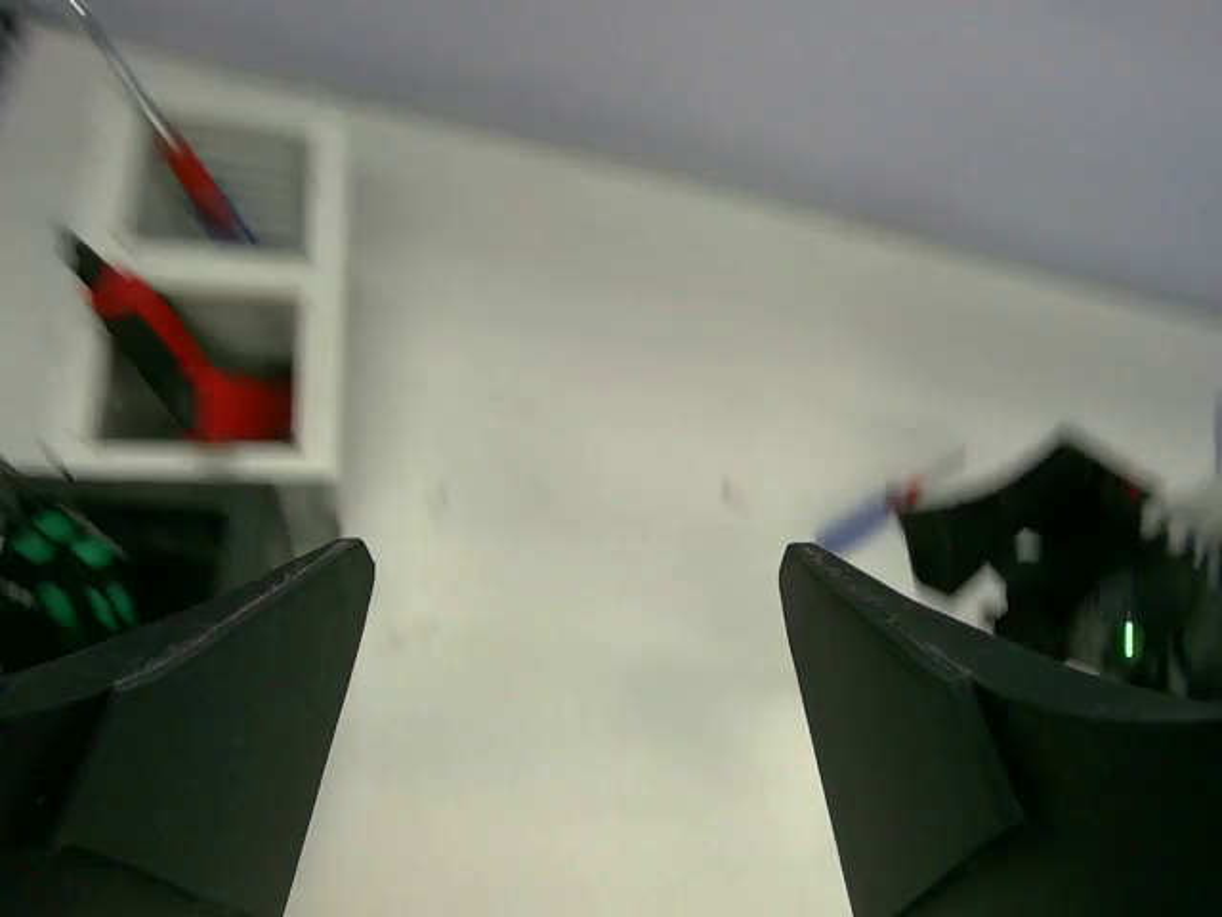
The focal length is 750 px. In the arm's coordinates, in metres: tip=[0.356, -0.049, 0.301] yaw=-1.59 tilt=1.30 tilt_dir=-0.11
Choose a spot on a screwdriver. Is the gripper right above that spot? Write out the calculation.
Screwdriver: at (222, 220)
Going straight down, the gripper lands at: (424, 697)
Offset right in the image ~ -0.137 m
Offset up in the image ~ 0.235 m
Image right, in the arm's axes = (cos(yaw), sin(yaw)) = (cos(-1.59), sin(-1.59)) = (-0.019, -1.000)
Image up, in the arm's axes = (-sin(yaw), cos(yaw)) = (1.000, -0.019)
Move = offset right * image right + offset up * image up = -0.137 * (-0.019, -1.000) + 0.235 * (1.000, -0.019) = (0.238, 0.133) m
Goal = tip + move = (0.356, -0.049) + (0.238, 0.133) = (0.594, 0.084) m
Distance to move = sqrt(0.238**2 + 0.133**2) = 0.273 m
Lined up (within 0.02 m)? 0.273 >= 0.02, so no
